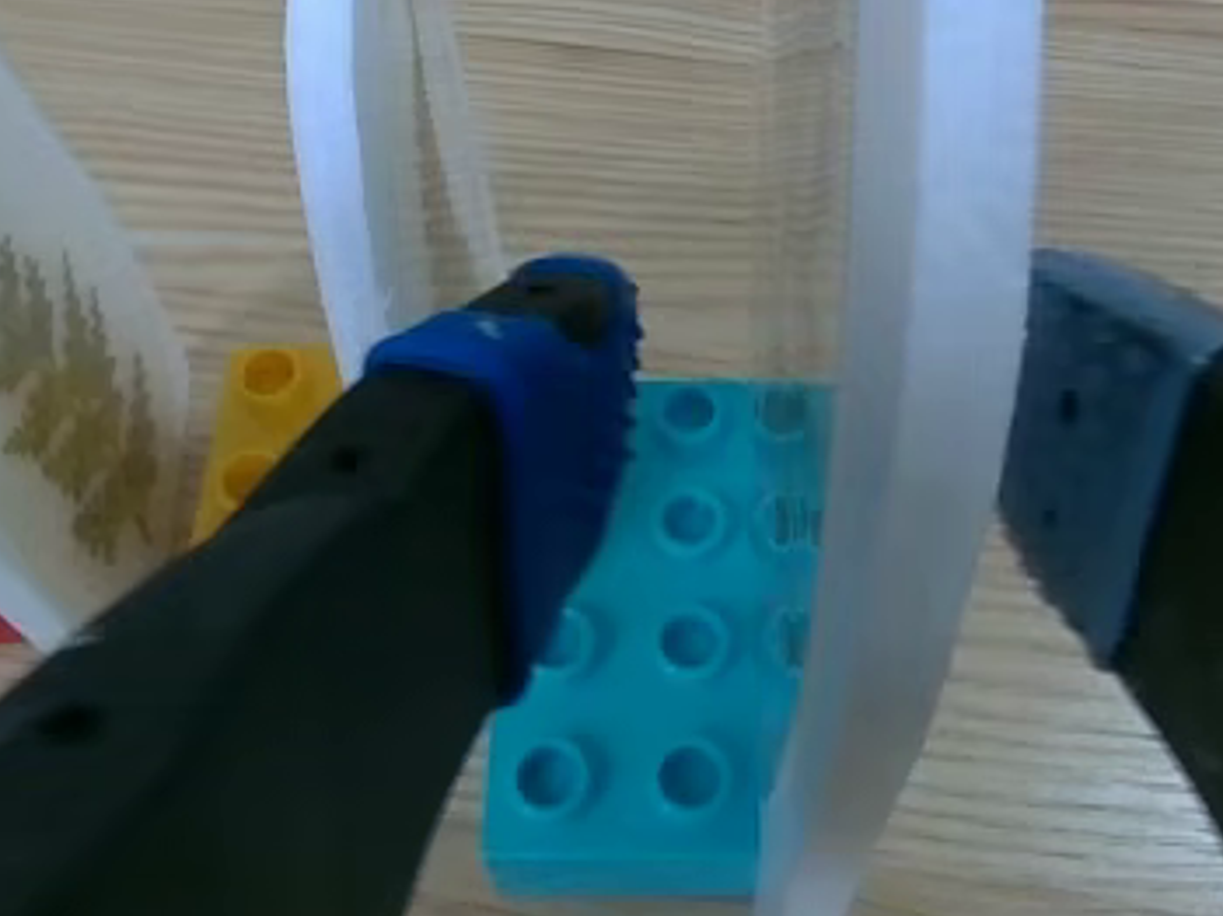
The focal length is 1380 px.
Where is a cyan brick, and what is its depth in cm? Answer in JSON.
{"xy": [637, 669], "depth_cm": 14.8}
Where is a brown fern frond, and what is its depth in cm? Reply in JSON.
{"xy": [5, 316], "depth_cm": 13.6}
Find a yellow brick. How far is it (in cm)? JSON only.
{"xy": [263, 417], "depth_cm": 17.5}
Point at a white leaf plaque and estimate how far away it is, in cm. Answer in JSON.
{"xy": [920, 22], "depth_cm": 8.2}
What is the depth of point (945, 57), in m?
0.081
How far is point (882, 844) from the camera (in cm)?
17.3
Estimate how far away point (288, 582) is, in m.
0.084
